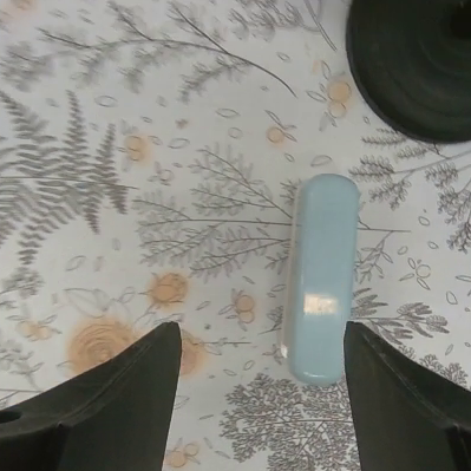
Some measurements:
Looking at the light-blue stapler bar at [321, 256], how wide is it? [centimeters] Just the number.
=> 3.1
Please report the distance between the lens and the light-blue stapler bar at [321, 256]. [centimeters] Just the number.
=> 22.5
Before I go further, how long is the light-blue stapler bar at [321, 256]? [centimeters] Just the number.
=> 10.2
